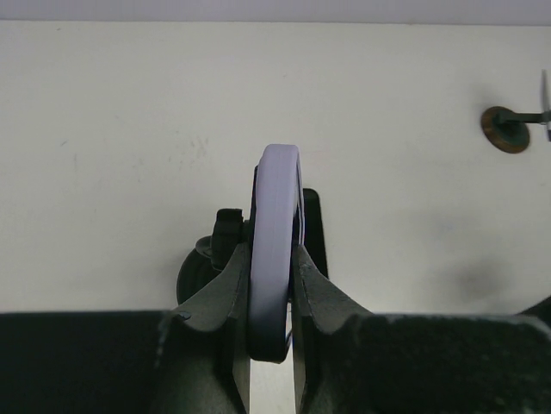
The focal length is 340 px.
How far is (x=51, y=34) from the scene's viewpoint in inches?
19.07

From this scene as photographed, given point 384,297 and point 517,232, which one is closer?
point 384,297

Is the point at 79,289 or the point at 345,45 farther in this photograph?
the point at 345,45

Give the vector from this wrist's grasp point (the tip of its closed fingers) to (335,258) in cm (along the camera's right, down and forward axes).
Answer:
(7.6, 4.2, 28.8)

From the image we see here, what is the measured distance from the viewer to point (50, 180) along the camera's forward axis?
40.9 centimetres

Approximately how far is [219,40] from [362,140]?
0.278 metres

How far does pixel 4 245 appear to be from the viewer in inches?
14.70

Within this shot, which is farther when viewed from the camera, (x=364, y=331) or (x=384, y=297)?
(x=384, y=297)

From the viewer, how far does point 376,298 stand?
16.84 inches

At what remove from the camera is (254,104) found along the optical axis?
50.3cm

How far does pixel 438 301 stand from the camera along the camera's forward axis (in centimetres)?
44.2

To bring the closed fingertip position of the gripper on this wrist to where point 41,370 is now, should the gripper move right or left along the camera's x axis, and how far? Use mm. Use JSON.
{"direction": "left", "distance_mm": 20}

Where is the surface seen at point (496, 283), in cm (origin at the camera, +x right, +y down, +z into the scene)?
(30.7, 9.9, 46.9)

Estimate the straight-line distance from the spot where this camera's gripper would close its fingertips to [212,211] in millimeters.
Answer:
293

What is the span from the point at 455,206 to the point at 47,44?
64.0 cm

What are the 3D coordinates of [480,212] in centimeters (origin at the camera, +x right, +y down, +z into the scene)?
(30.8, 0.0, 50.8)

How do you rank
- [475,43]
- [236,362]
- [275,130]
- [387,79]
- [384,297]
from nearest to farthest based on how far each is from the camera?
[236,362] → [384,297] → [275,130] → [387,79] → [475,43]

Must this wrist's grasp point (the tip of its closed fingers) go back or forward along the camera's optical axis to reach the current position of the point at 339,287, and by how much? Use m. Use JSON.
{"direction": "forward", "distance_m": 0.275}

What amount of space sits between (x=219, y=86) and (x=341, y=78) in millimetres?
201

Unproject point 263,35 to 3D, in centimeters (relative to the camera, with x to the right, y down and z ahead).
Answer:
(-2.4, -29.3, 55.8)

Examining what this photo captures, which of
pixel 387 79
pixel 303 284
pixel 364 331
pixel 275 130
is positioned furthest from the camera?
pixel 387 79

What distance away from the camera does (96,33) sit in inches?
19.69

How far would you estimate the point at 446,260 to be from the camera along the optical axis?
1.531ft

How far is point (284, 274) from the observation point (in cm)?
10.8

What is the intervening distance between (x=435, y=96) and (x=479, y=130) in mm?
94

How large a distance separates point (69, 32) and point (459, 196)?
0.632 meters

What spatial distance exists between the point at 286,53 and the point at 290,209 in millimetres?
509
